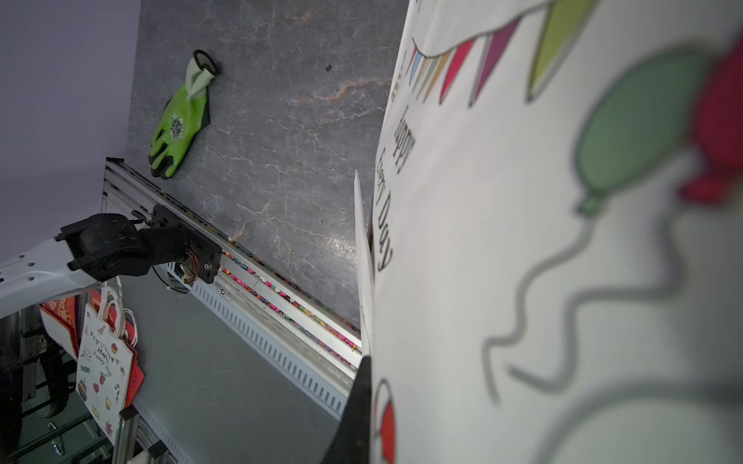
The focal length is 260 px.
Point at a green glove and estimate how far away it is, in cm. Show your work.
Pixel: (184, 118)
Edge pixels: (154, 176), (214, 63)
Size in the image = √((214 - 154)² + (176 - 63)²) = 128 px
True size ≈ 23.6 cm
Distance from the camera = focal length · true size / size in the image = 260 · 23.6 / 128 = 47.9 cm
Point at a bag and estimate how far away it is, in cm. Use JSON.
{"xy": [106, 355], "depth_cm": 64.0}
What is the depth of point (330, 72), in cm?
34.8
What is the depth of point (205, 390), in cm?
51.1
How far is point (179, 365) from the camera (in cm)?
54.2
